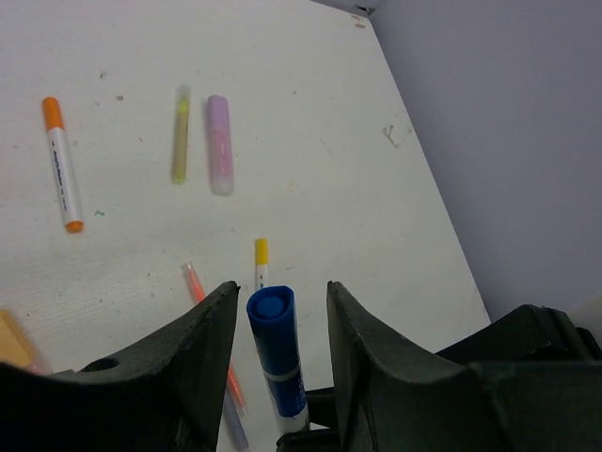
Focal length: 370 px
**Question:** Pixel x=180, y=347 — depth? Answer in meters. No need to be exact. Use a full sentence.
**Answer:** The distance from the camera to pixel x=180, y=347 is 0.08 m.

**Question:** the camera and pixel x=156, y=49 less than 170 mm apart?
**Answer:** No.

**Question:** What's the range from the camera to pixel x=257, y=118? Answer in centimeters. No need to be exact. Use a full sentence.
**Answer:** The depth of pixel x=257, y=118 is 47 cm.

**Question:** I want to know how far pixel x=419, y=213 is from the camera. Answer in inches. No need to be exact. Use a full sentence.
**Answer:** In camera coordinates, pixel x=419, y=213 has a depth of 25 in.

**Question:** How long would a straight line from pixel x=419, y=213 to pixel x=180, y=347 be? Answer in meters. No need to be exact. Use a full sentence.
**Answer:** In the real scene, pixel x=419, y=213 and pixel x=180, y=347 are separated by 0.60 m, point to point.

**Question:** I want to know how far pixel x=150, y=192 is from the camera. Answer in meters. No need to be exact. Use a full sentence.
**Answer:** The range from the camera to pixel x=150, y=192 is 0.36 m.

